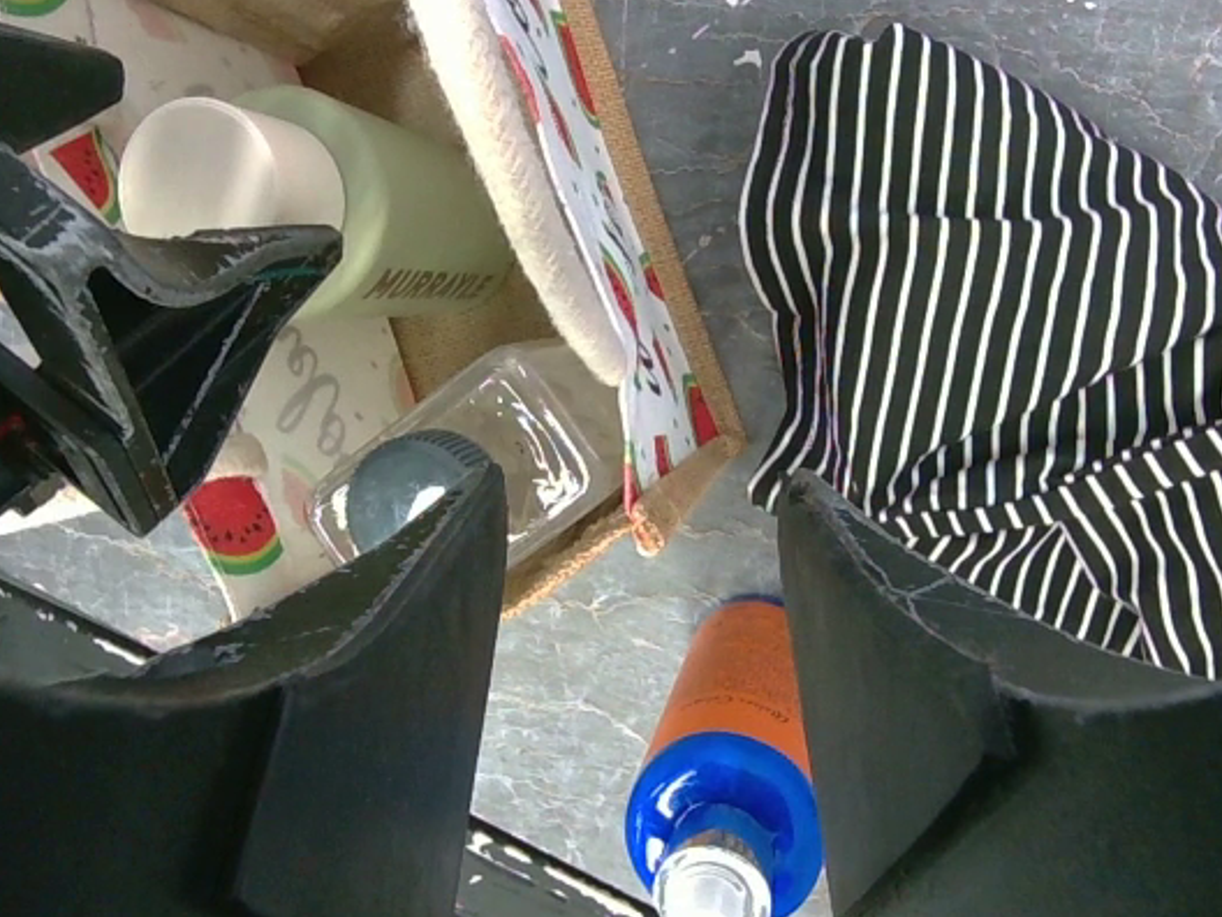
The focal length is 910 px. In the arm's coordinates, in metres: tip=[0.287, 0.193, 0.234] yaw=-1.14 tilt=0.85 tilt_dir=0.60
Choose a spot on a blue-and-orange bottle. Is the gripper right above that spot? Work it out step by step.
Blue-and-orange bottle: pixel (720, 820)
Where the gripper would land: (750, 408)
Error right in the image: about 0.004 m
Error up in the image: about -0.099 m
Image right, in the arm's axes = (cos(yaw), sin(yaw)) = (cos(-1.14), sin(-1.14)) = (0.418, -0.909)
Image up, in the arm's axes = (-sin(yaw), cos(yaw)) = (0.909, 0.418)
Move = error right * image right + error up * image up = 0.004 * (0.418, -0.909) + (-0.099) * (0.909, 0.418) = (-0.088, -0.045) m
Goal = tip + move = (0.287, 0.193) + (-0.088, -0.045) = (0.199, 0.148) m
Distance to move = sqrt((-0.088)^2 + (-0.045)^2) = 0.099 m
Lined up (within 0.02 m)? 0.099 >= 0.02, so no
